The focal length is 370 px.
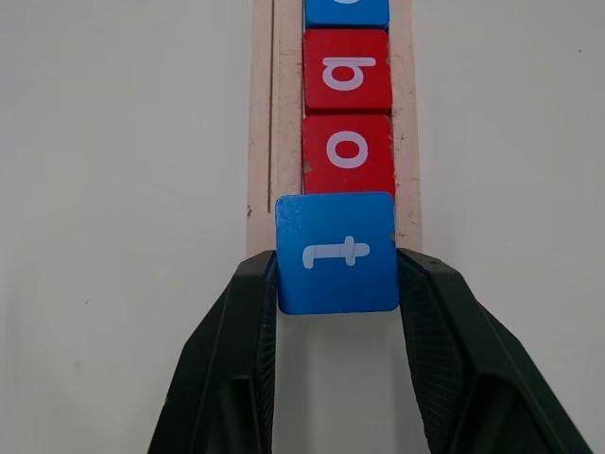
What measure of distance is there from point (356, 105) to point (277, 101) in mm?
30

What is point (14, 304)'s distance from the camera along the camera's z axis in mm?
142

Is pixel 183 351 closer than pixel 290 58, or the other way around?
pixel 183 351

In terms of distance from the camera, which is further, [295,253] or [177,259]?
[177,259]

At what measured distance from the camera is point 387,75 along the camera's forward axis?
0.111 metres

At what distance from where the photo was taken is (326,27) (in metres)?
0.114

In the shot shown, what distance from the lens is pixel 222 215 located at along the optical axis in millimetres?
147

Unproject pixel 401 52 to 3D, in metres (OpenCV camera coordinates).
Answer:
(0.037, -0.063, 0.133)

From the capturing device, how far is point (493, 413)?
2.40 inches

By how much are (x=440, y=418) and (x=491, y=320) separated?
2.1 centimetres

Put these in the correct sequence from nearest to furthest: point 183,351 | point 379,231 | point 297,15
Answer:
point 183,351, point 379,231, point 297,15

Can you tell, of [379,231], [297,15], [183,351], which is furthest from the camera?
[297,15]

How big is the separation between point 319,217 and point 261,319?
0.035 m

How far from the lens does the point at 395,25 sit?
135 millimetres

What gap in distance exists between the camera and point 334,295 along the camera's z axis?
0.093 m

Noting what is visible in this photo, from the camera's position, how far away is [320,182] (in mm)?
105

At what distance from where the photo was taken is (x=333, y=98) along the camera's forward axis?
10.9cm

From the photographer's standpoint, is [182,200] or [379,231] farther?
[182,200]

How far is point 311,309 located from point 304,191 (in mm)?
33

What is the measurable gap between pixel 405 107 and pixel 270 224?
63 millimetres

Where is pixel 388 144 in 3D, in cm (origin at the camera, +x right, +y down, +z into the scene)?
(2.7, -2.4, 10.8)

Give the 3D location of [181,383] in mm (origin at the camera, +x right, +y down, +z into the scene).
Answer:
(-19, 25, 60)

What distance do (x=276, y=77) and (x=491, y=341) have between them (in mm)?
105
